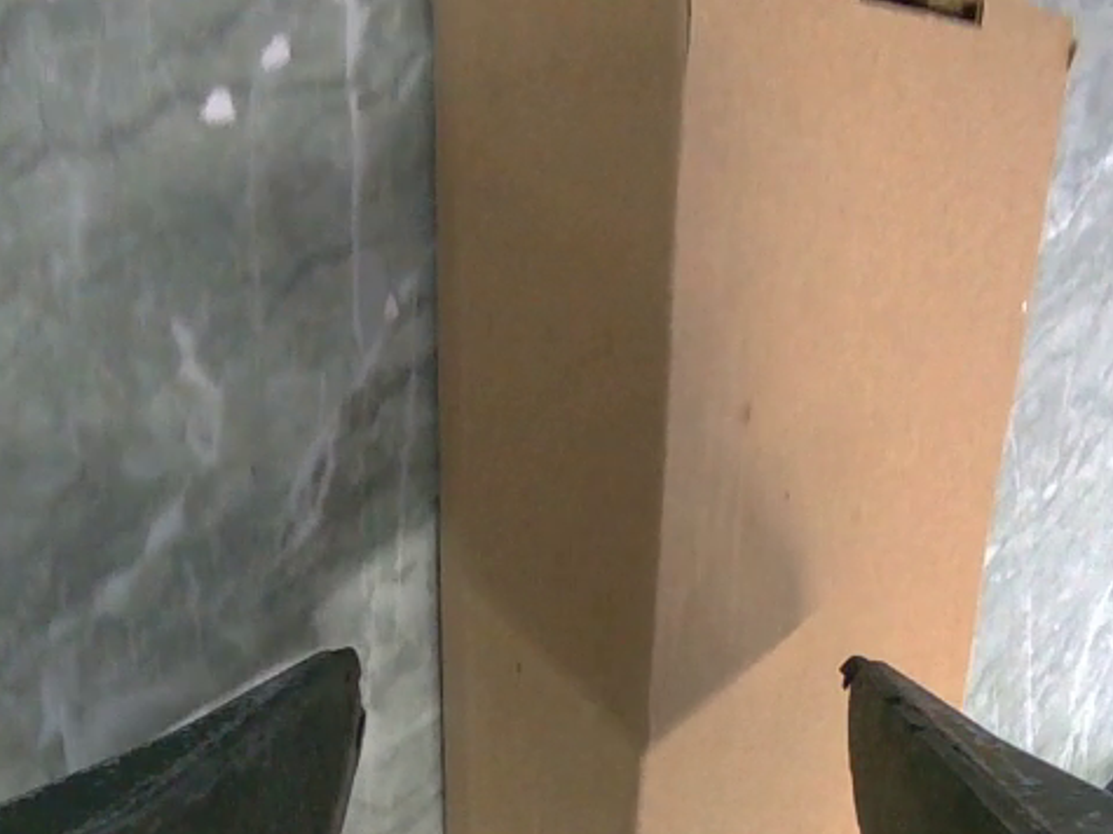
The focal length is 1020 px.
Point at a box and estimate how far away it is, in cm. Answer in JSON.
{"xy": [743, 162], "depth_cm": 12.4}
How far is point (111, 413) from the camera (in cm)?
13.1
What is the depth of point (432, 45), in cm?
14.5
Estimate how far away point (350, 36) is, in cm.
13.7
